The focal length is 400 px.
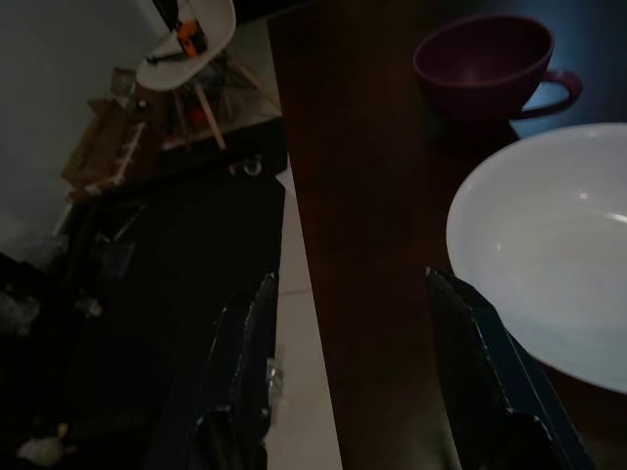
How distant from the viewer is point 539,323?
19.9cm

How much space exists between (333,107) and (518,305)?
10.46 inches

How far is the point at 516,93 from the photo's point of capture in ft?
0.857

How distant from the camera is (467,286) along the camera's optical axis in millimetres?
95

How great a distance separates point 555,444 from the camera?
6.0 centimetres

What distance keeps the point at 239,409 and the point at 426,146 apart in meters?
0.294

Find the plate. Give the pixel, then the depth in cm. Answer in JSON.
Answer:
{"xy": [550, 255], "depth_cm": 22.7}

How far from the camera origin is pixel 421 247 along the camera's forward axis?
0.874 ft

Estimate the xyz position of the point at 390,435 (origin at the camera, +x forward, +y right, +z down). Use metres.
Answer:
(0.202, 0.037, 0.102)

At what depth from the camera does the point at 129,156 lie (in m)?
1.345

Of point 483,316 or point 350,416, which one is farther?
point 350,416

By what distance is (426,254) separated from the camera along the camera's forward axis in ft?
0.861

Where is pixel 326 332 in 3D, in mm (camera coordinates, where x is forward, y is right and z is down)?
(248, 5, 61)

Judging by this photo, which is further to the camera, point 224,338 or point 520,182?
point 520,182

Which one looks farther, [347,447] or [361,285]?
[361,285]

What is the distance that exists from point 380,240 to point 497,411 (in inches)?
8.43

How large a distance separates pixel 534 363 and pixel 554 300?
0.163 metres

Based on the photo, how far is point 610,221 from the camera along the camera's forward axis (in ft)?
0.734
